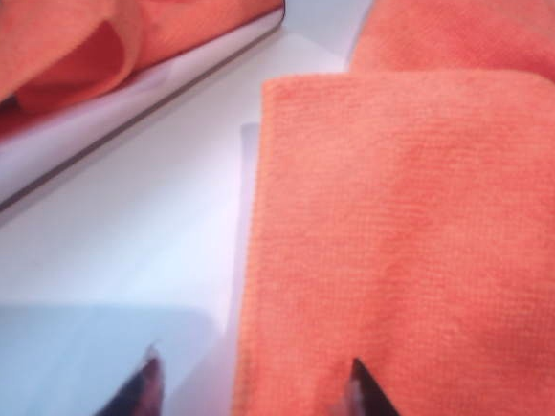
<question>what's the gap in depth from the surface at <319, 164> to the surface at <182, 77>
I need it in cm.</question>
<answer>3.4</answer>
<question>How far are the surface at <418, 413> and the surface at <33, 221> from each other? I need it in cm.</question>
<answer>12.1</answer>
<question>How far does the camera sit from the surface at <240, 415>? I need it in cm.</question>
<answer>10.8</answer>
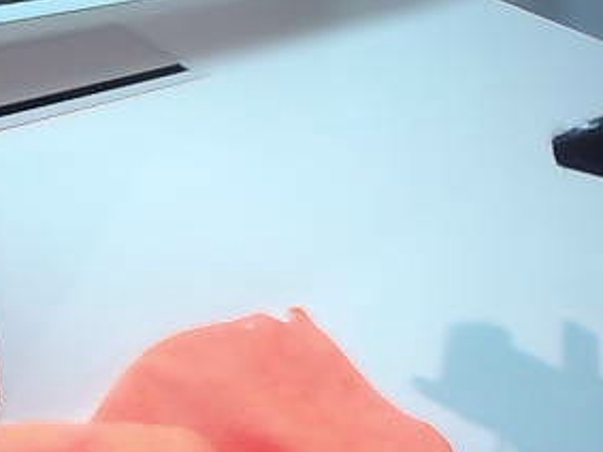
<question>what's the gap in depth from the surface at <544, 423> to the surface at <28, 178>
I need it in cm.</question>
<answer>8.0</answer>
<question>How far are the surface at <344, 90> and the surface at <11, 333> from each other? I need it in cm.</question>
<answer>43.2</answer>
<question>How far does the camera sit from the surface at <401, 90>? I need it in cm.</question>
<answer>85.1</answer>
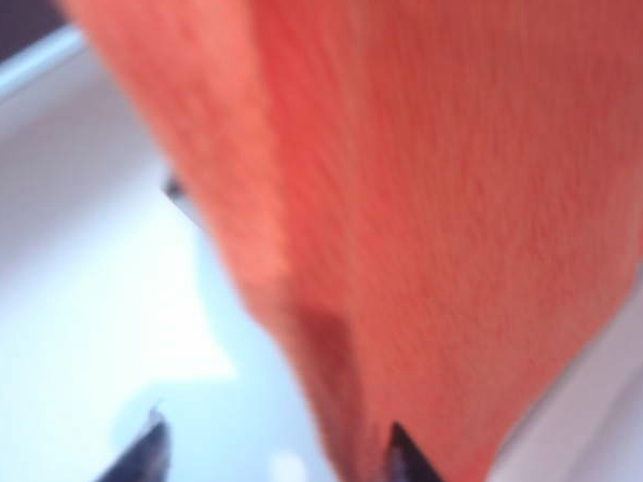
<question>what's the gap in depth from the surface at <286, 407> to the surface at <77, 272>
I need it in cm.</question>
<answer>3.9</answer>
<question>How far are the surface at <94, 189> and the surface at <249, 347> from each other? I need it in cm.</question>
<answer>14.1</answer>
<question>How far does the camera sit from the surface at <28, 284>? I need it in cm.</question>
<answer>26.9</answer>
